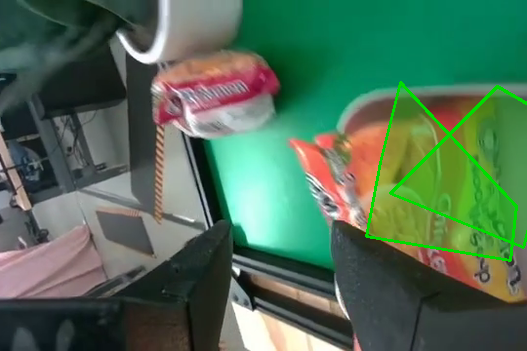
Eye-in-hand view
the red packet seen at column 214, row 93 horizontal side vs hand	Left.
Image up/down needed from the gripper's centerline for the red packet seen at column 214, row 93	Up.
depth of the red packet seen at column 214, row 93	0.22 meters.
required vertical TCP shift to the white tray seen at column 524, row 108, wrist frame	0.03 meters up.
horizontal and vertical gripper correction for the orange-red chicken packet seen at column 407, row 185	0.06 meters right, 0.01 meters up.
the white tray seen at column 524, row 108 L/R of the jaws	Right.
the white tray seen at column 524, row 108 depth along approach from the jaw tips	0.07 meters.
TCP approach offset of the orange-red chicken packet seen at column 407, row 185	0.03 meters.
